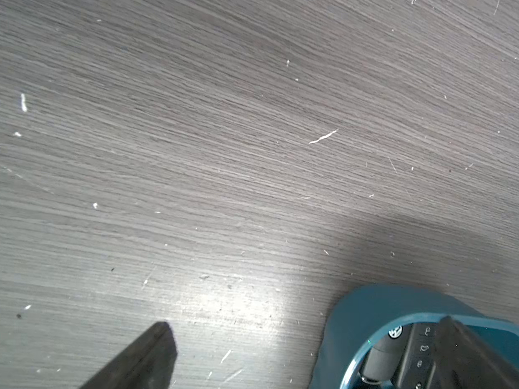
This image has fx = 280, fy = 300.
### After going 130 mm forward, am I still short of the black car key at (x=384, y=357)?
No

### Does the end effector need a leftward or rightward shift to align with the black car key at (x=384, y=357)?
right

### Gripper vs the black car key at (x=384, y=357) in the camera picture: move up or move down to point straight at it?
down

